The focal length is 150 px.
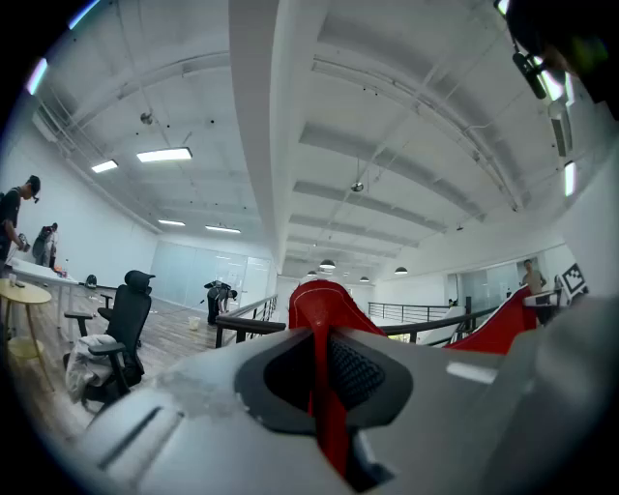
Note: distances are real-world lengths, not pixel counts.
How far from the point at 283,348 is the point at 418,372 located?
7.0 cm

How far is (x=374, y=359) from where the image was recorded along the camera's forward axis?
0.198 feet

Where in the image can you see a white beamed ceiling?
(387, 146)

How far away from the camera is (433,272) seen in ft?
15.19

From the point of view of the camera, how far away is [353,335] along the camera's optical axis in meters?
0.09

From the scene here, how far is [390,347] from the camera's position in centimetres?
6.8

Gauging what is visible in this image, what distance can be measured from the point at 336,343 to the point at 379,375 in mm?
40

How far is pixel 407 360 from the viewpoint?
0.179ft

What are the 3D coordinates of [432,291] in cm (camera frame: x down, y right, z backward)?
(152.6, 466.9, -472.4)

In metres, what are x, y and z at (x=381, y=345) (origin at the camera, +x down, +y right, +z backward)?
(0.053, 0.038, -0.071)

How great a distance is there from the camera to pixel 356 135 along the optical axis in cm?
200.5

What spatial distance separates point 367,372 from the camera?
6.1 cm

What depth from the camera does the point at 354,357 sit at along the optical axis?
0.07 m

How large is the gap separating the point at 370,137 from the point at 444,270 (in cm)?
517.2
